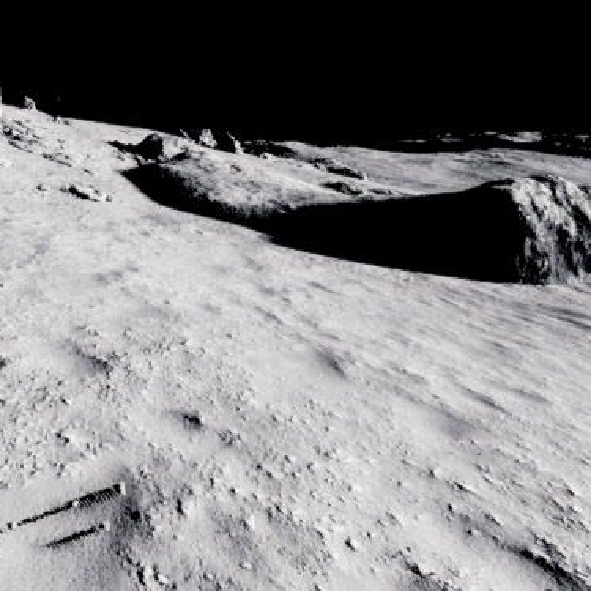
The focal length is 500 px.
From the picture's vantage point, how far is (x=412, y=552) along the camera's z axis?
3599 mm

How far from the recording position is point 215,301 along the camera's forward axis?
28.9 feet

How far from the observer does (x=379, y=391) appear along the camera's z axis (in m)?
6.30

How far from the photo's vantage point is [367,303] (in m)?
12.3

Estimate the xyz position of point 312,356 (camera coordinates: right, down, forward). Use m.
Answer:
(0.18, 0.82, 7.01)

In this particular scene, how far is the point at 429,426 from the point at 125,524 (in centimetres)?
350

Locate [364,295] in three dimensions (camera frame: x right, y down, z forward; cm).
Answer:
(167, -3, 1343)

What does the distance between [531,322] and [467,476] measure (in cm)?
1149

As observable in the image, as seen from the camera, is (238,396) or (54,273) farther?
(54,273)

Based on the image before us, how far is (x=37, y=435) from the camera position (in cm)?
367

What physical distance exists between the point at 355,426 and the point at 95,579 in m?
3.03

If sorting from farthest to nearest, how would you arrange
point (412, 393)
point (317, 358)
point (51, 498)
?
1. point (317, 358)
2. point (412, 393)
3. point (51, 498)

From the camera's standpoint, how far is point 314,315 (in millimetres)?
9554

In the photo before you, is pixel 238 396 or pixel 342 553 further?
pixel 238 396

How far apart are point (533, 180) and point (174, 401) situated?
87.0 ft

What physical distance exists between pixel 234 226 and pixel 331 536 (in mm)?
20268

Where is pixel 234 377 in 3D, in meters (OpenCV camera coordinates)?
(-0.72, 0.90, 5.63)

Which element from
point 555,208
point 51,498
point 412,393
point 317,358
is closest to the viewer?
point 51,498

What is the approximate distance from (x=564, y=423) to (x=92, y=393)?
5.59m

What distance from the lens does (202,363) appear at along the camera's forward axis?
5801mm

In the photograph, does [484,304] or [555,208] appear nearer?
[484,304]

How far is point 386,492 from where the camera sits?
13.8 feet

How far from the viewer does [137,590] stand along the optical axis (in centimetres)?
267
